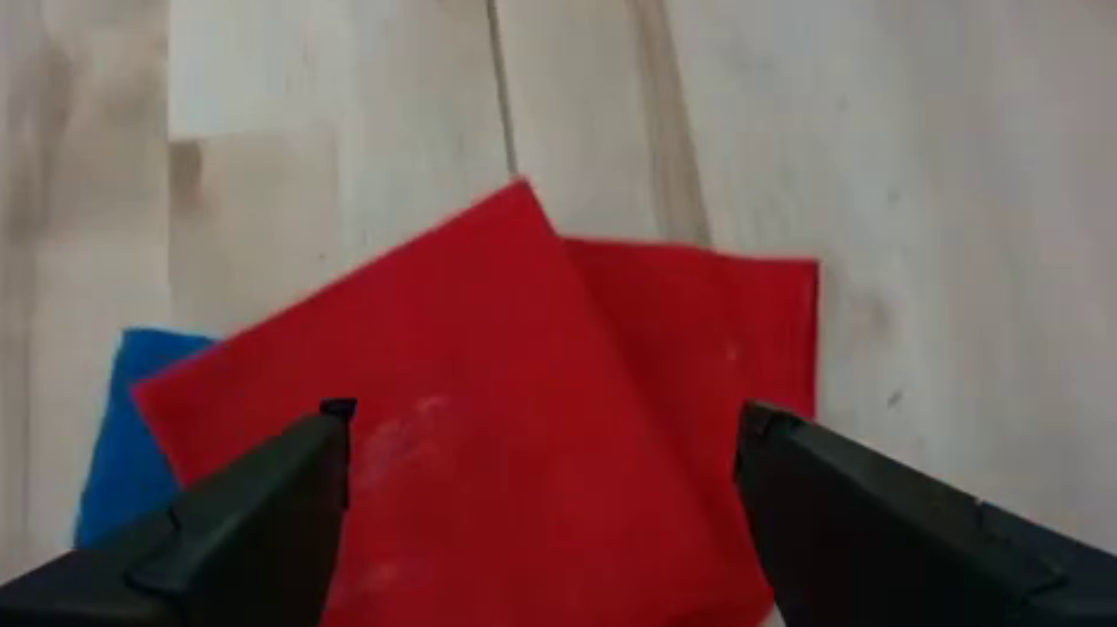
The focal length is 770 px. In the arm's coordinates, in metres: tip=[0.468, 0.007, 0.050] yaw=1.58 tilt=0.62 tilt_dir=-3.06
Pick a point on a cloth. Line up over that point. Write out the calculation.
Cloth: pixel (495, 460)
Going straight down, the gripper lands at: (541, 454)
Error right in the image ≈ -0.009 m
Error up in the image ≈ -0.001 m
Image right, in the arm's axes = (cos(yaw), sin(yaw)) = (cos(1.58), sin(1.58)) = (-0.009, 1.000)
Image up, in the arm's axes = (-sin(yaw), cos(yaw)) = (-1.000, -0.009)
Move = error right · image right + error up · image up = -0.009 · (-0.009, 1.000) + (-0.001) · (-1.000, -0.009) = (0.001, -0.009) m
Target = tip + move = (0.468, 0.007) + (0.001, -0.009) = (0.469, -0.002) m
Length of the move = √(0.001² + (-0.009)²) = 0.009 m
Already lined up (within 0.02 m)? 0.009 < 0.02, so yes
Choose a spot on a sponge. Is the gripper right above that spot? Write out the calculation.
Sponge: pixel (121, 455)
Going straight down, the gripper lands at: (541, 454)
Error right in the image ≈ -0.086 m
Error up in the image ≈ 0.000 m
Image right, in the arm's axes = (cos(yaw), sin(yaw)) = (cos(1.58), sin(1.58)) = (-0.009, 1.000)
Image up, in the arm's axes = (-sin(yaw), cos(yaw)) = (-1.000, -0.009)
Move = error right · image right + error up · image up = -0.086 · (-0.009, 1.000) + 0.000 · (-1.000, -0.009) = (0.001, -0.086) m
Target = tip + move = (0.468, 0.007) + (0.001, -0.086) = (0.469, -0.079) m
Length of the move = √(0.001² + (-0.086)²) = 0.086 m
Lined up (within 0.02 m)? 0.086 ≥ 0.02, so no
